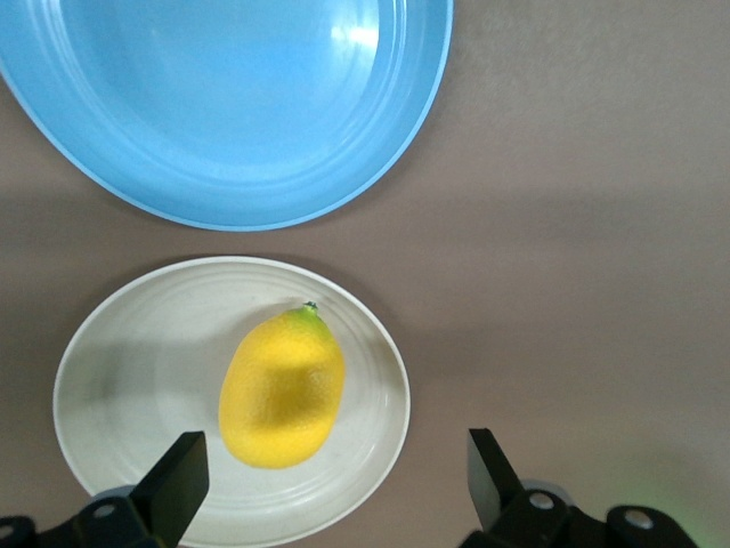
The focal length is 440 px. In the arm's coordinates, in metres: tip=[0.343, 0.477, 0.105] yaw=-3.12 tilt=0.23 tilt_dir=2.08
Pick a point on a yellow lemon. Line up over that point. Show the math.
Yellow lemon: at (281, 388)
Spot straight below the gripper: (331, 357)
Offset right in the picture ≈ -0.024 m
Offset up in the picture ≈ -0.007 m
Picture right, in the arm's axes = (cos(yaw), sin(yaw)) = (cos(-3.12), sin(-3.12)) = (-1.000, -0.022)
Picture up, in the arm's axes = (-sin(yaw), cos(yaw)) = (0.022, -1.000)
Move = offset right * picture right + offset up * picture up = -0.024 * (-1.000, -0.022) + (-0.007) * (0.022, -1.000) = (0.024, 0.008) m
Target = tip + move = (0.343, 0.477) + (0.024, 0.008) = (0.367, 0.485) m
Distance to move = sqrt(0.024^2 + 0.008^2) = 0.025 m
Lined up before moving (within 0.02 m)? 0.025 >= 0.02, so no
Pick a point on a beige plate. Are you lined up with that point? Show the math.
Beige plate: at (148, 354)
Spot straight below the gripper: (331, 357)
Offset right in the picture ≈ -0.101 m
Offset up in the picture ≈ -0.011 m
Picture right, in the arm's axes = (cos(yaw), sin(yaw)) = (cos(-3.12), sin(-3.12)) = (-1.000, -0.022)
Picture up, in the arm's axes = (-sin(yaw), cos(yaw)) = (0.022, -1.000)
Move = offset right * picture right + offset up * picture up = -0.101 * (-1.000, -0.022) + (-0.011) * (0.022, -1.000) = (0.101, 0.013) m
Target = tip + move = (0.343, 0.477) + (0.101, 0.013) = (0.444, 0.490) m
Distance to move = sqrt(0.101^2 + 0.013^2) = 0.102 m
Lined up (within 0.02 m)? 0.102 >= 0.02, so no
